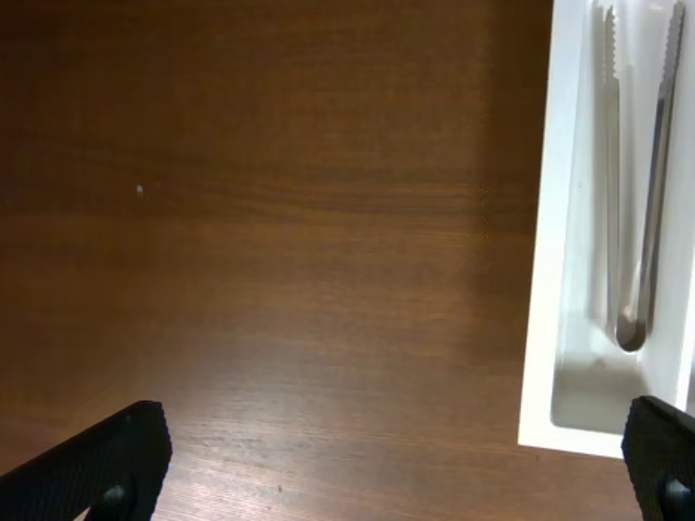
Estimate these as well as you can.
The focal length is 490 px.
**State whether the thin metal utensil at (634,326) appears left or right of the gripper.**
Right

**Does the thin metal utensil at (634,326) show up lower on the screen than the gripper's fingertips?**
No

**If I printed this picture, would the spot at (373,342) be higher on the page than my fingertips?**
Yes

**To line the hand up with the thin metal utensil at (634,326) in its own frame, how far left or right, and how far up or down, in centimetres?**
Right: 16.3 centimetres, down: 11.9 centimetres

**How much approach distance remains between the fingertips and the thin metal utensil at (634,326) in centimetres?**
About 20.8 centimetres

